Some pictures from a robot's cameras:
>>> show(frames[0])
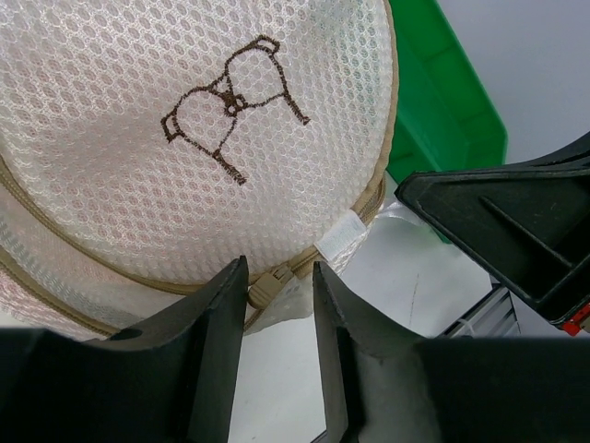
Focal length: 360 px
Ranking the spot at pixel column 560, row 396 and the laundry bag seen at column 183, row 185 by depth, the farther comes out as the laundry bag seen at column 183, row 185.
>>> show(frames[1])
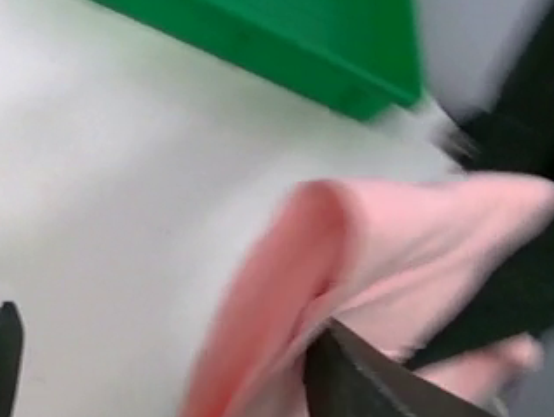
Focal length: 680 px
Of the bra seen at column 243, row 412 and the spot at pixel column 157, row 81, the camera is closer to the bra seen at column 243, row 412.
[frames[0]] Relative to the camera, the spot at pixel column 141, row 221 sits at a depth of 13.6 centimetres.
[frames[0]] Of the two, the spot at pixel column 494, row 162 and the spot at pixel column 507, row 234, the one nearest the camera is the spot at pixel column 507, row 234.
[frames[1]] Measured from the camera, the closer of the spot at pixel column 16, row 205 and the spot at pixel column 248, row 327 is the spot at pixel column 248, row 327.
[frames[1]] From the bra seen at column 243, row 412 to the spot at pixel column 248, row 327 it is 1.7 centimetres.
